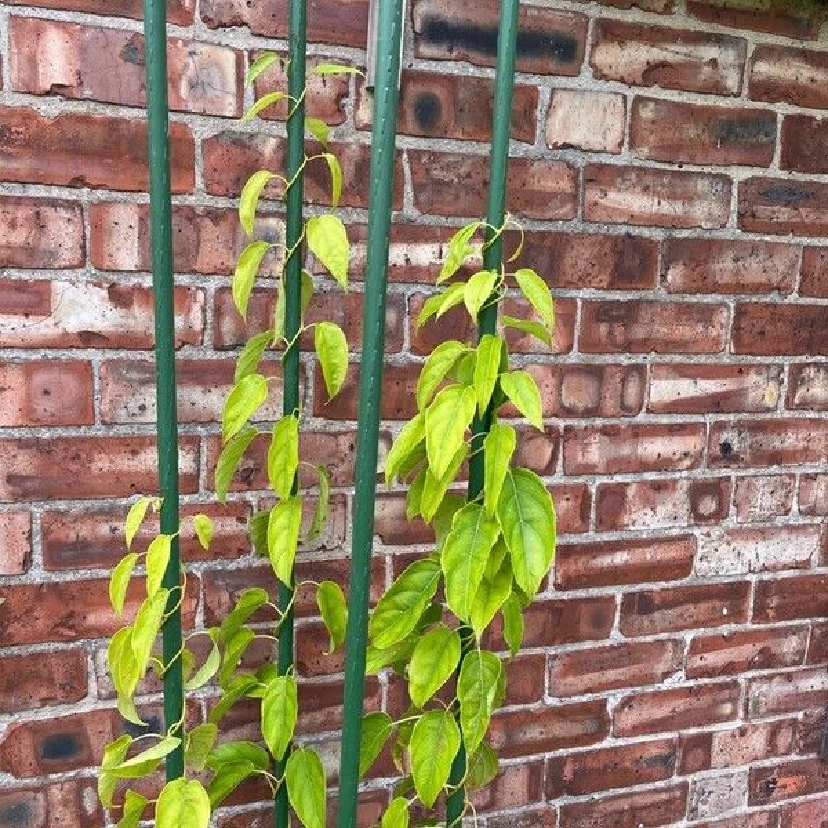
The distance between the lens and the green leaf at pixel [527, 527] is 1.03m.
The distance from the camera to the climbing vine at pixel [468, 541] is 1.04m.
The red brick at pixel [120, 66] has a depth from the camera of 1.15m.
Measured point to point, the red brick at pixel [120, 66] and the green leaf at pixel [527, 527] are 0.54m apart.
In the comparison between the drooping leaf at pixel [432, 663] and the spot at pixel [336, 446], the closer to the camera is the drooping leaf at pixel [432, 663].
From the look of it, the spot at pixel [661, 438] is 1.40m from the camera.
The distance separating the drooping leaf at pixel [432, 663] and the climbing vine at pixel [468, 541] is roughly 0.12m.
From where the picture was taken, the spot at pixel [388, 522] is about 1.31m away.
